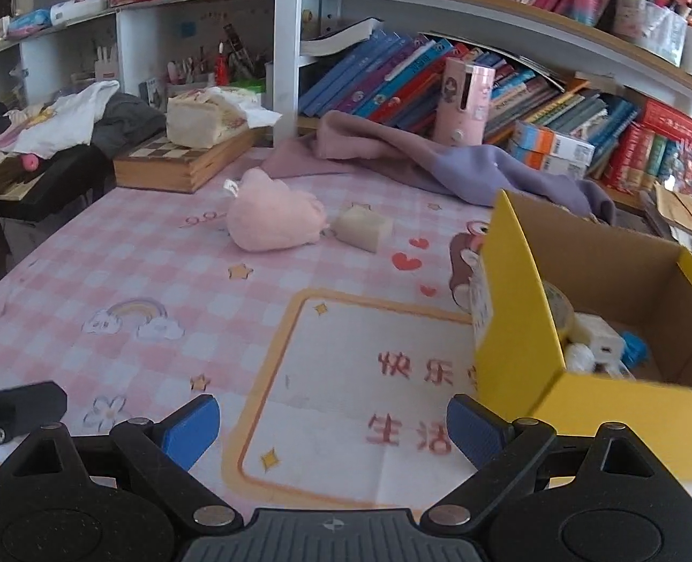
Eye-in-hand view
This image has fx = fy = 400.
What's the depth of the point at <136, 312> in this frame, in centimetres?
about 33.9 centimetres
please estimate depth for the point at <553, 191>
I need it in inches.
about 22.4 inches
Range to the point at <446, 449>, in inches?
about 10.2 inches
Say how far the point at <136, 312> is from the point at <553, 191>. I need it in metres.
about 0.603 metres
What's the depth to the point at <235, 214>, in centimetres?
about 40.4 centimetres
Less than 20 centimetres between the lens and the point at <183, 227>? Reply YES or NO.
NO
